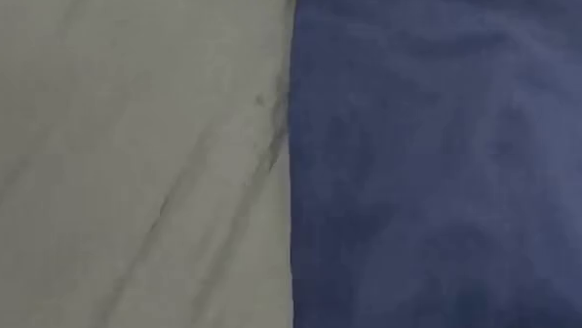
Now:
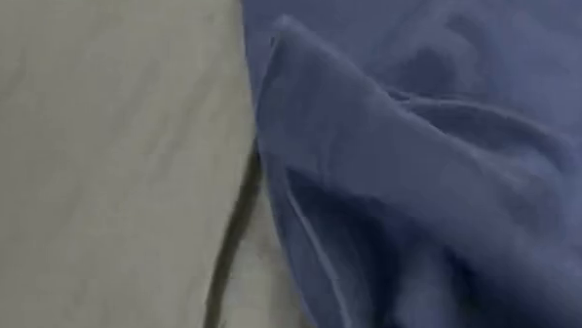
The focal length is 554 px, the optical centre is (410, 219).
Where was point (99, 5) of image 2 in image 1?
[128, 50]
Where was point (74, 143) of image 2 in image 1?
[98, 228]
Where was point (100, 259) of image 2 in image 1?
out of view
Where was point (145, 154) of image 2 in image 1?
[181, 251]
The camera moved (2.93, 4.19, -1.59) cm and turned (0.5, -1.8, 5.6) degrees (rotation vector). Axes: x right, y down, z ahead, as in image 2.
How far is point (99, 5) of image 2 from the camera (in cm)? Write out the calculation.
Same point in image 1: (128, 50)
Lens distortion: too large to triangulate
Estimated depth ≈ 21.0 cm
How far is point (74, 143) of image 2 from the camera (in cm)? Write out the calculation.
Same point in image 1: (98, 228)
Lens distortion: too large to triangulate
Estimated depth ≈ 18.1 cm
